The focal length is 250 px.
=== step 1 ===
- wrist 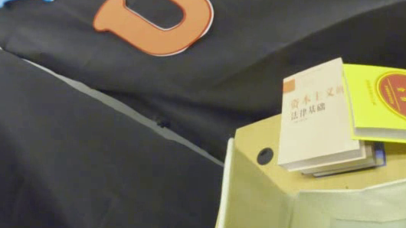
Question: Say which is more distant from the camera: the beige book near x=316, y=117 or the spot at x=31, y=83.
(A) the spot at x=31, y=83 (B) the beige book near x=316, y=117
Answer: A

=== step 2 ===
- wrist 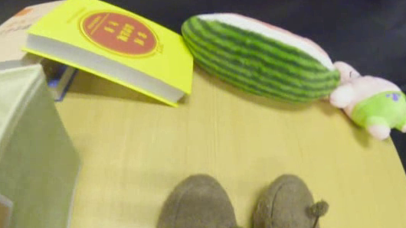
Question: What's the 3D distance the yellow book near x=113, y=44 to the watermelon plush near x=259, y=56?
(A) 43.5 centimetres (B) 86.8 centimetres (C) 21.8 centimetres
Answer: C

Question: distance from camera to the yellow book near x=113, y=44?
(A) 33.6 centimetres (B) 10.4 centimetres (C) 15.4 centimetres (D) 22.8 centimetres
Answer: A

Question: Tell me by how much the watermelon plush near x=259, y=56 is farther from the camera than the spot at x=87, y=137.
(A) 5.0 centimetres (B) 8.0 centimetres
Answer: A

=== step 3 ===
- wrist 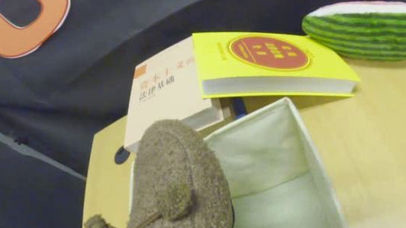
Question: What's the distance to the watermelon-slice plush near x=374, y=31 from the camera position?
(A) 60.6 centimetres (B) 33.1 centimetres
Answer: B

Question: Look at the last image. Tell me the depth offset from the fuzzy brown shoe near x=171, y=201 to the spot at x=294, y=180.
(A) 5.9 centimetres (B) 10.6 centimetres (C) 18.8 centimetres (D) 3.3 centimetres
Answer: C

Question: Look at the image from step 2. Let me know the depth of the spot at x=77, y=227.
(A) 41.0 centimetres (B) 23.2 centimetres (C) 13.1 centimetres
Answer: B

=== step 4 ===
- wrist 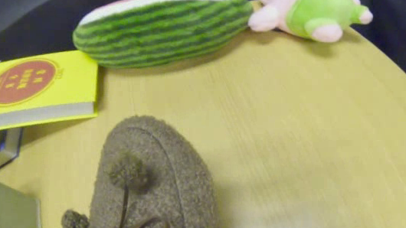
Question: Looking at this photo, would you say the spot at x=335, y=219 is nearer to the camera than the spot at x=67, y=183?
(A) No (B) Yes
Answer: B

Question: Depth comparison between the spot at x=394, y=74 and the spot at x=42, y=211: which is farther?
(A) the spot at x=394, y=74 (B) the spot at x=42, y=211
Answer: A

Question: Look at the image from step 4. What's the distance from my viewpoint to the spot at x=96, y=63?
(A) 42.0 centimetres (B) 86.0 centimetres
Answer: A

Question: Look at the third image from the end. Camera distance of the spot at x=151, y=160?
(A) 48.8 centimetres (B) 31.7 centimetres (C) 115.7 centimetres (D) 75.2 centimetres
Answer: B

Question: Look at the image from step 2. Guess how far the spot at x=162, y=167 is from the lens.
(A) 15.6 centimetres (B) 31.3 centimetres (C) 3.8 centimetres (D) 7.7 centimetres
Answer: B

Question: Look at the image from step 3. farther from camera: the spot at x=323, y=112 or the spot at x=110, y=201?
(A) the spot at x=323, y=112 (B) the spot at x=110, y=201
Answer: B

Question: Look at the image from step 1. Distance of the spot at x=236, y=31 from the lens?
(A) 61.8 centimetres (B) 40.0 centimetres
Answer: A

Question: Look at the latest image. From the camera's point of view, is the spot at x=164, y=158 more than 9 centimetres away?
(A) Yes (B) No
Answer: A

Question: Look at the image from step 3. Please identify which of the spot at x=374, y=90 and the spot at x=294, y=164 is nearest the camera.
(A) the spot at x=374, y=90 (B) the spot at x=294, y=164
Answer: B

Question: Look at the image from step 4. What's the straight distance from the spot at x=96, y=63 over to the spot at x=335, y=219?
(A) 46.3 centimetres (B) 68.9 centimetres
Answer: A

